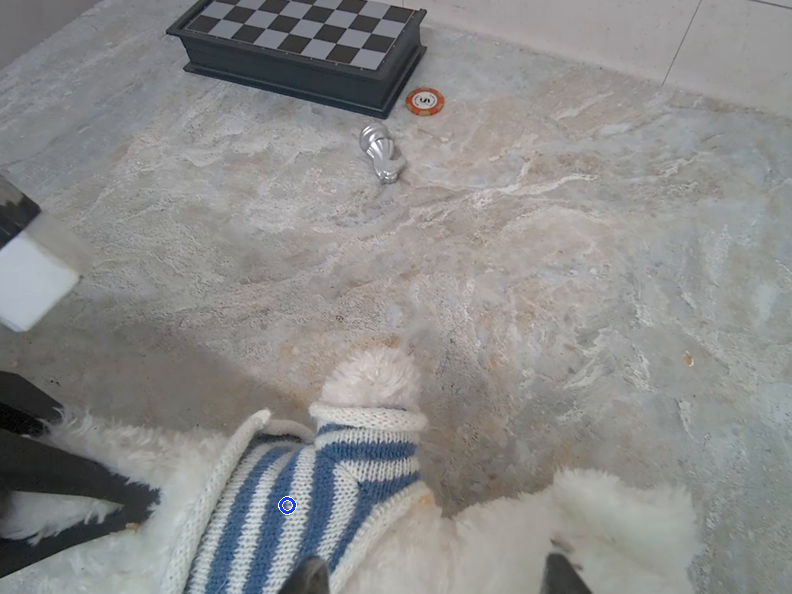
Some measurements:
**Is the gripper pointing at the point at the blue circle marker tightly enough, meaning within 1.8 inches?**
No

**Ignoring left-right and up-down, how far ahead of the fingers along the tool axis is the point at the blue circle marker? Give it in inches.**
2.3 inches

